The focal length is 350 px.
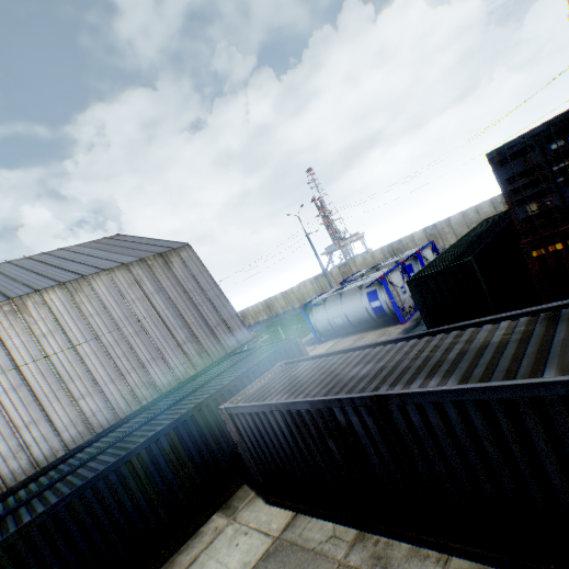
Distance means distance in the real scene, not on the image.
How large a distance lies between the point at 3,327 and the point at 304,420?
21097 mm

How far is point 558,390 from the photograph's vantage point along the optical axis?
12.4ft

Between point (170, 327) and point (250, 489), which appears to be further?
point (170, 327)

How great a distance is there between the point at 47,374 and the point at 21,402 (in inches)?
74.4

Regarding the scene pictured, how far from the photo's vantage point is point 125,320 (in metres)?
23.9

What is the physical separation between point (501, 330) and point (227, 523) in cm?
846

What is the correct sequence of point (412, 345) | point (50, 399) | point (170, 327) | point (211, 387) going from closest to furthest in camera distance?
point (412, 345), point (211, 387), point (50, 399), point (170, 327)

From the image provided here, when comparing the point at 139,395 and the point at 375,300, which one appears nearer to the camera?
the point at 375,300

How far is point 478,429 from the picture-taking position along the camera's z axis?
4.55m

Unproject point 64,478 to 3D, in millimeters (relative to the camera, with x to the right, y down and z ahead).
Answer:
(-6471, 5730, 9963)

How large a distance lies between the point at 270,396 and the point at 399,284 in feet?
46.3

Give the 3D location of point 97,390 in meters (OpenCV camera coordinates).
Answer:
(-11.31, 6.49, 20.82)

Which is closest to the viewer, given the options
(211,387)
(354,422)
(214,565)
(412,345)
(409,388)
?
(409,388)

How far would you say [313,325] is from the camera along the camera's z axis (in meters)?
24.1

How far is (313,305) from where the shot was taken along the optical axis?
78.0 ft

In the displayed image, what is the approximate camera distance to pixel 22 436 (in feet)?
58.9

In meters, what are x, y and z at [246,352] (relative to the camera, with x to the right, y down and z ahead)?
(-1.85, 3.36, 16.88)

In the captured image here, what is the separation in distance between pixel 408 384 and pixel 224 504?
7.80 meters

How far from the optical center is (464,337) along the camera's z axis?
635 cm

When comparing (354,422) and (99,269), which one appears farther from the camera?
(99,269)

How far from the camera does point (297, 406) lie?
22.6 feet

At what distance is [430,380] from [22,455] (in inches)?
836

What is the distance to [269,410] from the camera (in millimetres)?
7624
